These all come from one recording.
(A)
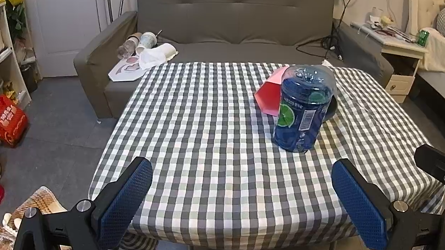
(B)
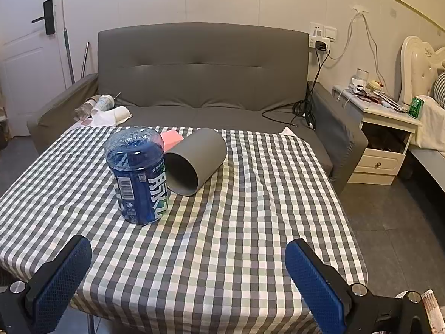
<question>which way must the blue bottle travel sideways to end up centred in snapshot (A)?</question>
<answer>Left.</answer>
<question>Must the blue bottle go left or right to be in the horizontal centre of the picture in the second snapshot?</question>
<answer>Right.</answer>
